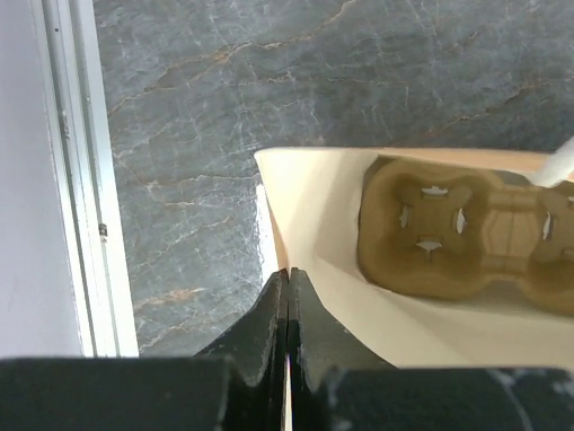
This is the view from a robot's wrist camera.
Quick one: the spot at pixel (14,404) or the spot at pixel (284,46), which is farther out from the camera?
[A] the spot at pixel (14,404) [B] the spot at pixel (284,46)
B
Quick one: the spot at pixel (183,81) or the spot at pixel (276,333), which is farther out from the camera?
[A] the spot at pixel (276,333) [B] the spot at pixel (183,81)
B
depth of the spot at pixel (512,148)
[A] 65.2 centimeters [B] 36.8 centimeters [C] 115.5 centimeters
B
Please estimate how far the spot at pixel (512,148) lies from the spot at pixel (190,293).
[A] 16.7 centimeters [B] 30.8 centimeters
B
